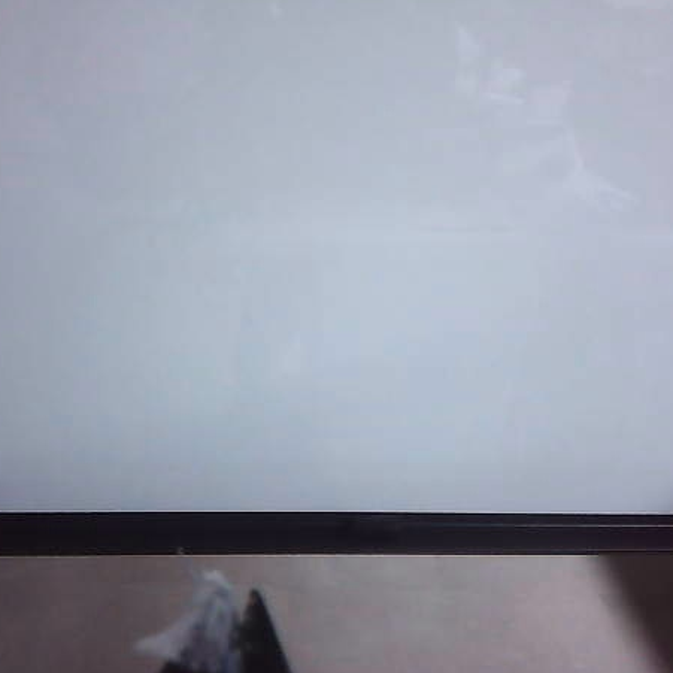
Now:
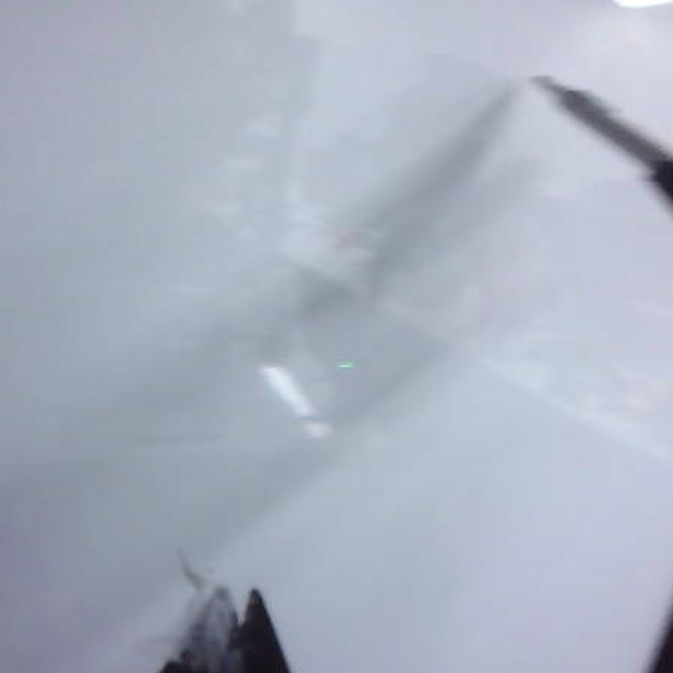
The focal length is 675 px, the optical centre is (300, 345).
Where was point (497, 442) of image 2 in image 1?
out of view
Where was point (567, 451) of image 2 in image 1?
out of view
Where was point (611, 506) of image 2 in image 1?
out of view
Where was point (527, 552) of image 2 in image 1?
out of view
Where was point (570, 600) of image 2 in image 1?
out of view
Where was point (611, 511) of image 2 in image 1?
out of view
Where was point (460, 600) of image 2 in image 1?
out of view
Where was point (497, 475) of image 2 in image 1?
out of view
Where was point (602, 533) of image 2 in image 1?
out of view
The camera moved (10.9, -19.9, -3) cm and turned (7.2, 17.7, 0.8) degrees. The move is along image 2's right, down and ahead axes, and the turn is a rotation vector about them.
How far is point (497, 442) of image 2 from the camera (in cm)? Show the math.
In image 1: out of view, so can't triangulate
Depth ≈ 48.3 cm
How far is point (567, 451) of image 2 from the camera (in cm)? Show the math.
In image 1: out of view, so can't triangulate
Depth ≈ 51.7 cm
